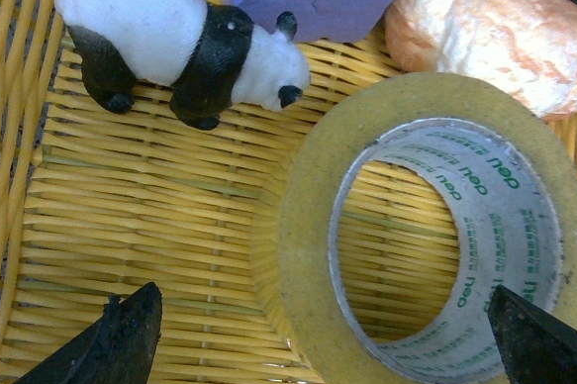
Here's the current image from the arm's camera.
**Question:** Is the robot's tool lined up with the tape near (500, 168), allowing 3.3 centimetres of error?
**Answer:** nope

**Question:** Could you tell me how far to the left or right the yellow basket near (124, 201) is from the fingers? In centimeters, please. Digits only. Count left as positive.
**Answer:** +7

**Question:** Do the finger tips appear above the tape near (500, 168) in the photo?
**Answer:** nope

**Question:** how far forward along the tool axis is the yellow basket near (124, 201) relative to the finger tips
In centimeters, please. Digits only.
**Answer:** 5

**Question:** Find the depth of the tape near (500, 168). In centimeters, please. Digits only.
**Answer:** 13

